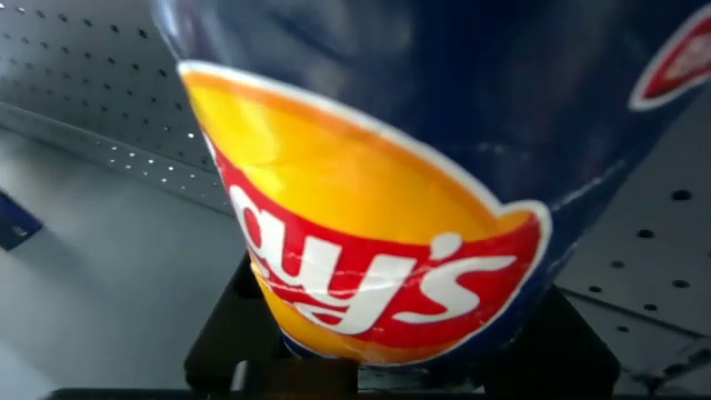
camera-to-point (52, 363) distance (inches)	11.1
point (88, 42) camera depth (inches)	10.3
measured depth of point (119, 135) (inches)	13.2
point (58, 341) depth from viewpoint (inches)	11.6
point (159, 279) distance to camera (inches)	12.9
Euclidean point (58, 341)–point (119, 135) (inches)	7.3
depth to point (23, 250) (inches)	14.6
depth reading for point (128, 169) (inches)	14.8
